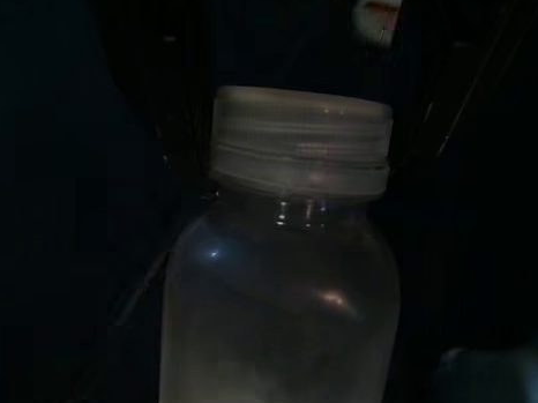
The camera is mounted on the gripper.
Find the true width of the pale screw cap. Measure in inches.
About 0.7 inches.

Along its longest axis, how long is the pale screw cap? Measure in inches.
About 1.3 inches.

